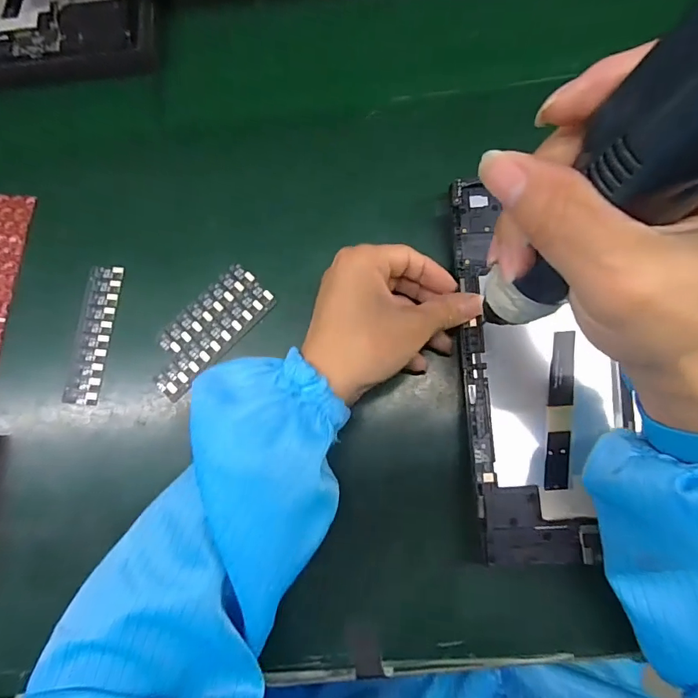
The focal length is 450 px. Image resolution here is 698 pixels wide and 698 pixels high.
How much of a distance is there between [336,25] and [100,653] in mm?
436

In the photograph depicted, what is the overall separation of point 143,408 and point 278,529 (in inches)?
6.03

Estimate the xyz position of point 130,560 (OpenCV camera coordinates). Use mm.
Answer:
(-106, 103, 235)

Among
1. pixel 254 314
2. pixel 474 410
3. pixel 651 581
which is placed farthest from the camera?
pixel 254 314

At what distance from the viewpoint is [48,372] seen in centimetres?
33.2

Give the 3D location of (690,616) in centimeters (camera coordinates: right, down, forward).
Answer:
(16.2, 12.6, 20.7)

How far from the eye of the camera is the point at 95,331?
13.18 inches

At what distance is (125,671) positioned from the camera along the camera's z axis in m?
0.23

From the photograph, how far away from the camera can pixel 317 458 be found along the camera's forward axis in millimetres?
222

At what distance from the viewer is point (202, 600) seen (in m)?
0.23

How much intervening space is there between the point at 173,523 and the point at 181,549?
0.042ft

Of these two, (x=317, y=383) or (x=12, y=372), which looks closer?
(x=317, y=383)

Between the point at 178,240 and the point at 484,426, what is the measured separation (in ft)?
0.85

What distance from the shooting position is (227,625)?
23.3 cm

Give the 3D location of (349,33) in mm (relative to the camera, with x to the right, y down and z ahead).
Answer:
(1, -258, 363)

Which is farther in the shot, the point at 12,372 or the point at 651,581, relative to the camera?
the point at 12,372

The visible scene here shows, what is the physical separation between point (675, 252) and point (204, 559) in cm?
23.0

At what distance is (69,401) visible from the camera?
328 millimetres

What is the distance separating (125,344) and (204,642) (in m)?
0.20

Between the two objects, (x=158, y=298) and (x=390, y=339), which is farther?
(x=158, y=298)

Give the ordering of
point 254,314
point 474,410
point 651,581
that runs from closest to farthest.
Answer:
point 651,581
point 474,410
point 254,314

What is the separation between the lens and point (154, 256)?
0.35 m

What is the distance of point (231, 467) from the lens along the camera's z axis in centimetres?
21.5
